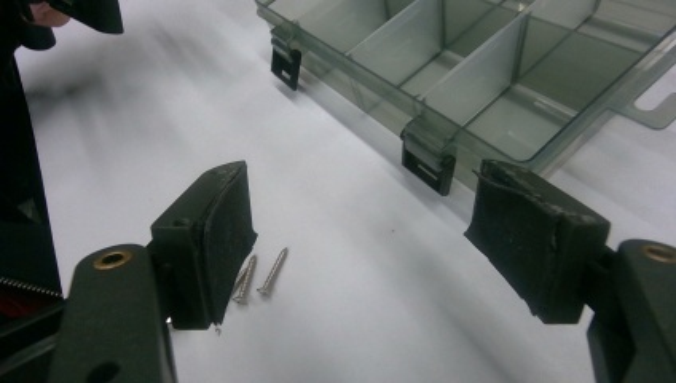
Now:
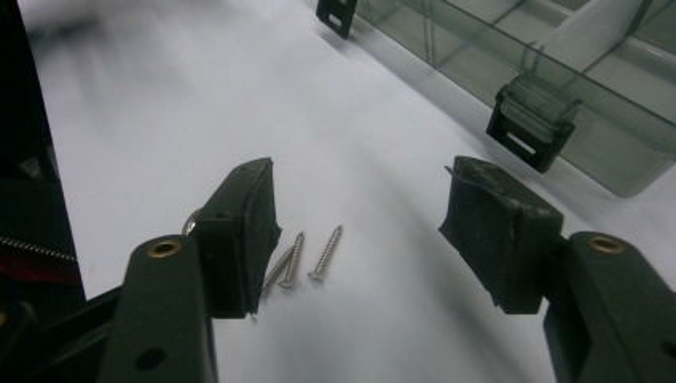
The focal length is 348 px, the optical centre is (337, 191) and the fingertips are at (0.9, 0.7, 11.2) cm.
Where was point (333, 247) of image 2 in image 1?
[279, 266]
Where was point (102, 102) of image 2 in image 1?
[99, 153]
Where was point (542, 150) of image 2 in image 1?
[440, 177]
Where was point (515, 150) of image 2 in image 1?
[424, 178]
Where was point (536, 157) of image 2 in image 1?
[437, 183]
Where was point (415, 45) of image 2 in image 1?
[350, 94]
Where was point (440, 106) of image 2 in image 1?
[371, 143]
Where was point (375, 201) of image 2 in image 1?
[315, 226]
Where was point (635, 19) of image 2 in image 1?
[514, 71]
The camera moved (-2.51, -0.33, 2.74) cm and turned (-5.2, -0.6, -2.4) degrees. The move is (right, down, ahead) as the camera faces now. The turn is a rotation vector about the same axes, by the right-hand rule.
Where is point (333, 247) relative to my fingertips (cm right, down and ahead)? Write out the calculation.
Match in image 1: (279, 266)
Lens distortion: small
Without the rotation = (279, 266) rotated by (5.2, 0.6, 2.4) degrees = (281, 231)
Disparity in x = 281 - 333 = -52 px
Pixels from centre = 281 - 337 = -56 px
Depth = (focal length × move right - pixels from centre × move ahead) / disparity = (348 × (-2.51) - (-56) × 2.74) / (-52) = (-873.48 - (-153.44)) / (-52) = -720.04 / (-52) = 13.8 cm
Right of the camera = (x - centre x) × depth / focal length = (333 - 337) × 13.8 / 348 = -0.2 cm
Down from the camera = (y - centre y) × depth / focal length = (247 - 191) × 13.8 / 348 = 2.2 cm
Offset = (right, down, depth) - fingertips = (-0.2, 2.2, 13.8) - (0.9, 0.7, 11.2) = (-1.1, 1.5, 2.6) cm
Is that point where the fingertips would close? no
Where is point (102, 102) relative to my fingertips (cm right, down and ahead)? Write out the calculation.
Match in image 1: (99, 153)
Lens distortion: small
Without the rotation = (99, 153) rotated by (5.2, 0.6, 2.4) degrees = (103, 111)
Disparity in y = 111 - 102 = 9 px, too small to triangulate
Depth by eye ≈ 23.3 cm
Right of the camera ≈ -15.9 cm
Down from the camera ≈ -6.0 cm
Offset = (right, down, depth) - fingertips = (-15.9, -6.0, 23.3) - (0.9, 0.7, 11.2) = (-16.8, -6.7, 12.1) cm
Is that point where the fingertips would close? no
